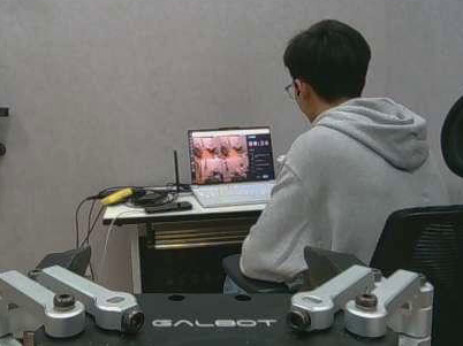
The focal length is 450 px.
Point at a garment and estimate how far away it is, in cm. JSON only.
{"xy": [362, 166], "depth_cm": 89.7}
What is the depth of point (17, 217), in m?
1.976
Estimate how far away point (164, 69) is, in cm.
194.1
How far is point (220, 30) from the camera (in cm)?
193.5
